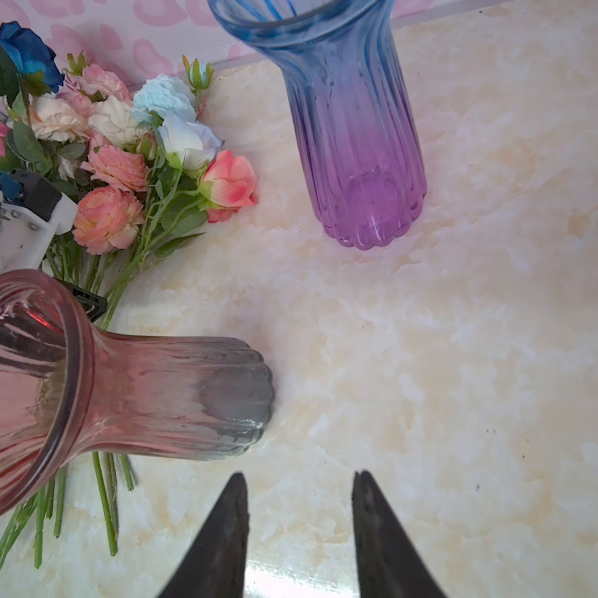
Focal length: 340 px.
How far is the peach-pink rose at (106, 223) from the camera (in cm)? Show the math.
Physical size ≈ 7.2 cm
Edges: (97, 254), (117, 189)
Size in pixels = √((117 − 97)² + (254 − 189)²) = 68 px
Distance = focal length × physical size ÷ size in pixels = 340 × 7.2 ÷ 68 = 36.0 cm
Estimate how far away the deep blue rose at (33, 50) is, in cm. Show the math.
Physical size ≈ 4.2 cm
Edges: (16, 67), (43, 41)
Size in pixels = √((43 − 16)² + (67 − 41)²) = 37 px
Distance = focal length × physical size ÷ size in pixels = 340 × 4.2 ÷ 37 = 38.6 cm
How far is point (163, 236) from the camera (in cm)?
37.3
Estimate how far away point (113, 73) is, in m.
0.49
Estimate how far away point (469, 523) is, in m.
0.25
